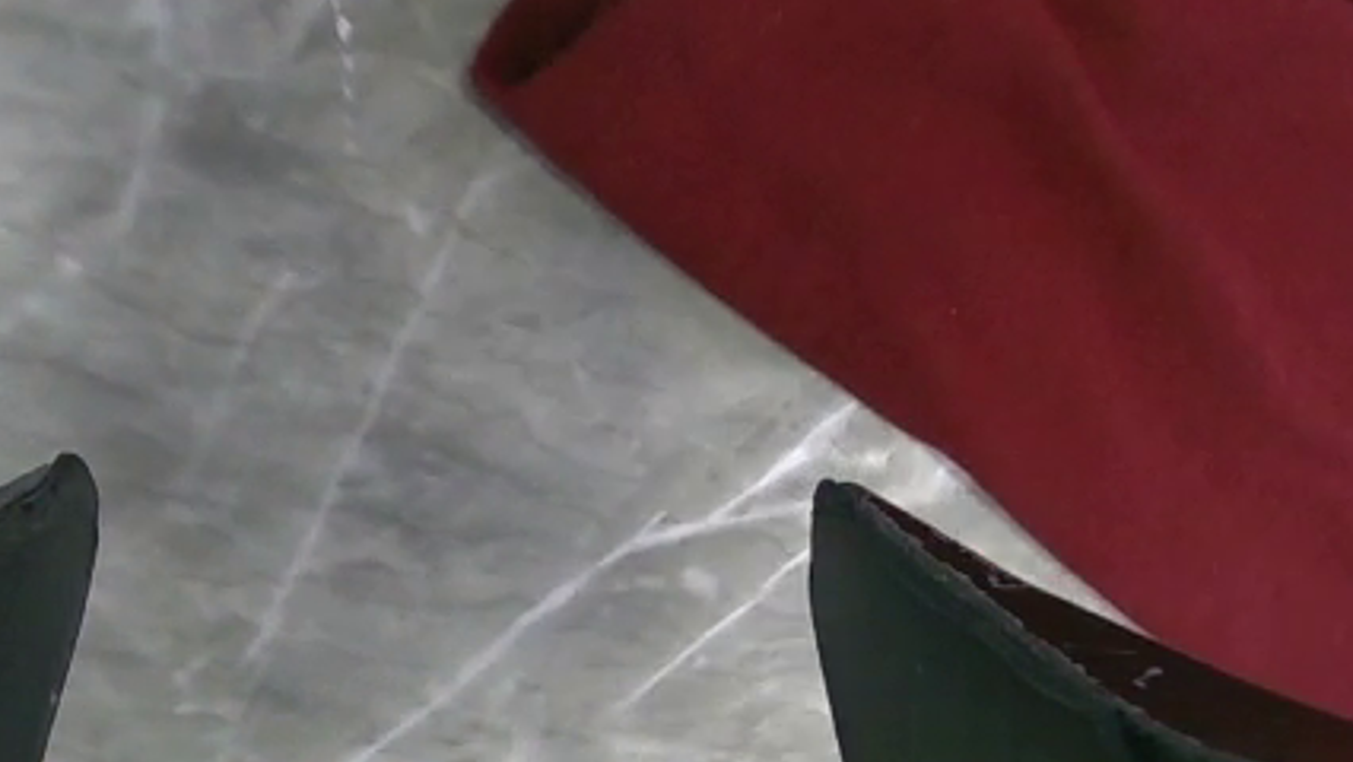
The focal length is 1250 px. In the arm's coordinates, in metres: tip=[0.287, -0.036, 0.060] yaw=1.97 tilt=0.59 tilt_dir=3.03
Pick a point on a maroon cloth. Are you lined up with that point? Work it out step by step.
Maroon cloth: at (1027, 14)
Spot straight below the gripper: (357, 346)
Offset right in the picture ≈ 0.110 m
Offset up in the picture ≈ 0.050 m
Picture right, in the arm's axes = (cos(yaw), sin(yaw)) = (cos(1.97), sin(1.97)) = (-0.389, 0.921)
Picture up, in the arm's axes = (-sin(yaw), cos(yaw)) = (-0.921, -0.389)
Move = offset right × picture right + offset up × picture up = 0.110 × (-0.389, 0.921) + 0.050 × (-0.921, -0.389) = (-0.089, 0.082) m
Target = tip + move = (0.287, -0.036) + (-0.089, 0.082) = (0.198, 0.046) m
Length of the move = √((-0.089)² + 0.082²) = 0.121 m
Lined up (within 0.02 m)? 0.121 ≥ 0.02, so no
